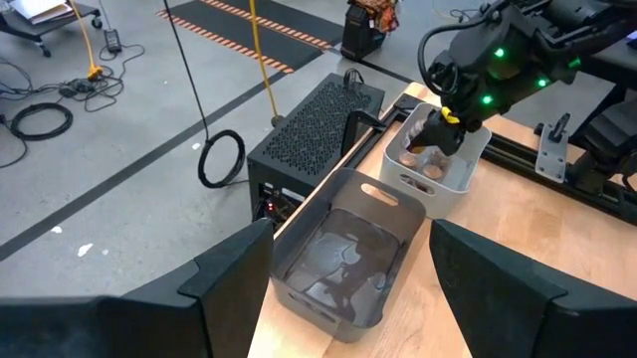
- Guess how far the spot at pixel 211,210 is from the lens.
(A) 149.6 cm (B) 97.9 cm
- A
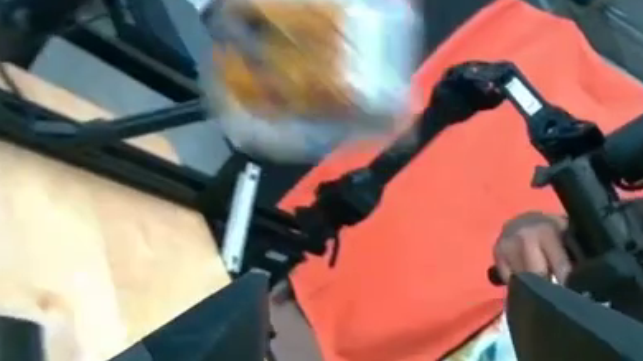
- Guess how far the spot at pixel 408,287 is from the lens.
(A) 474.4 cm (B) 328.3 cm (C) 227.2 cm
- C
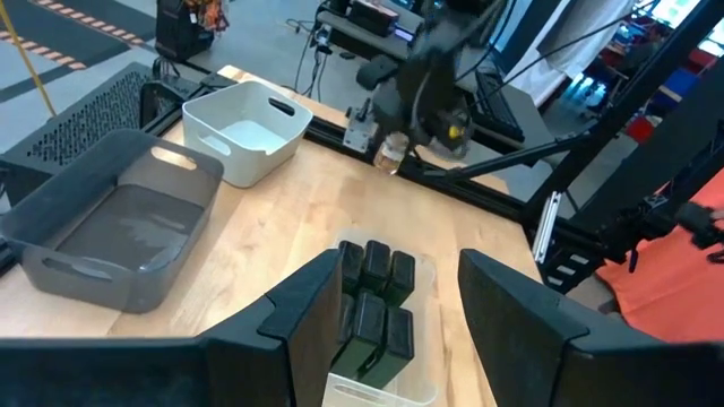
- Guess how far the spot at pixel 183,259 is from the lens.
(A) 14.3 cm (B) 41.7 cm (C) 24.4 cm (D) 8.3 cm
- B
